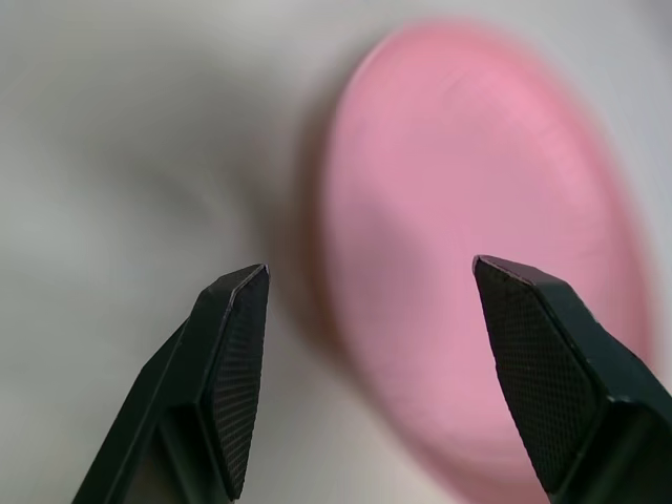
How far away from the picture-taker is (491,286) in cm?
9.3

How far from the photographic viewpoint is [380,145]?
0.514 ft

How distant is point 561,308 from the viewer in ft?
0.231

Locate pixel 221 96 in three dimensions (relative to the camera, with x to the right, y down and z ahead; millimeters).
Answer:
(-35, -50, 134)

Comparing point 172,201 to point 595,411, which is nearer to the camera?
point 595,411

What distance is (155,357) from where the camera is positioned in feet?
0.215

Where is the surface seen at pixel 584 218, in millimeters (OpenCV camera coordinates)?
(136, -17, 220)

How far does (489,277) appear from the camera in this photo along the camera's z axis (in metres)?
0.094

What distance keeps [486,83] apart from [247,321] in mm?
185

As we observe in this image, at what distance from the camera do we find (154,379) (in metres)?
0.063

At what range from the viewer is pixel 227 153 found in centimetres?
13.0

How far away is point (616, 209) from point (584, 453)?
0.729ft

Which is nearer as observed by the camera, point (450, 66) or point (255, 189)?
point (255, 189)

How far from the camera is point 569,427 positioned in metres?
0.064

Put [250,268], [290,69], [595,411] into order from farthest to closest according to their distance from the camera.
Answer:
1. [290,69]
2. [250,268]
3. [595,411]

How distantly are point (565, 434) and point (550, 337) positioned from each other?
15 millimetres

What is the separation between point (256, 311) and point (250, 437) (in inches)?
1.00

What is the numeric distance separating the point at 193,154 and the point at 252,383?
75 millimetres

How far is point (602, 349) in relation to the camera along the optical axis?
63 millimetres

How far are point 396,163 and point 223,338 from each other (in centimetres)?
11.1

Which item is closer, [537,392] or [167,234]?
[537,392]

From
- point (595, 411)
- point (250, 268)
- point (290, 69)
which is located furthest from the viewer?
point (290, 69)

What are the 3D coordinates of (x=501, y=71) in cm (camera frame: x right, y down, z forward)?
(8.9, -9.3, 21.4)
